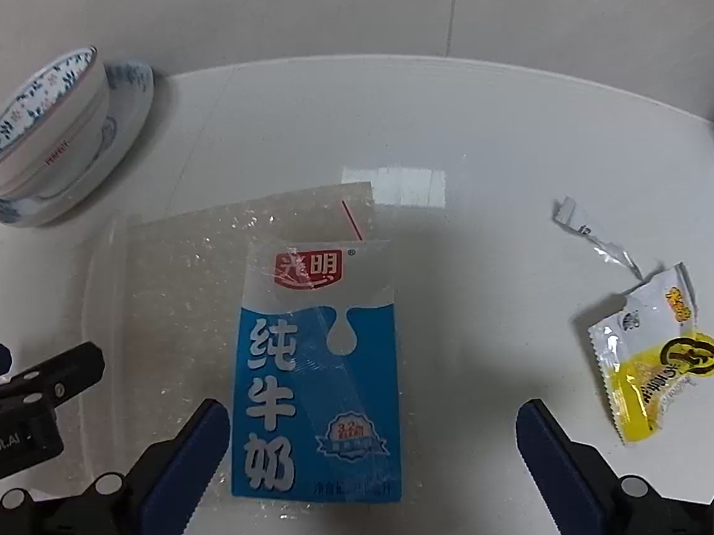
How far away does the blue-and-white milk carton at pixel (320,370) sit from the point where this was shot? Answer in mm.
Looks like 143 mm.
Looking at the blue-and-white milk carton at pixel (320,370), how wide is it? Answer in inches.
Roughly 2.5 in.
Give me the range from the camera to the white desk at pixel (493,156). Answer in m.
Approximately 0.241 m.
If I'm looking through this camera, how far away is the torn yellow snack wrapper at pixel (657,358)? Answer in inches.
Looks like 7.0 in.
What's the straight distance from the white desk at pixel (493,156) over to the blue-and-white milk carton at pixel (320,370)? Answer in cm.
approx 18.7 cm
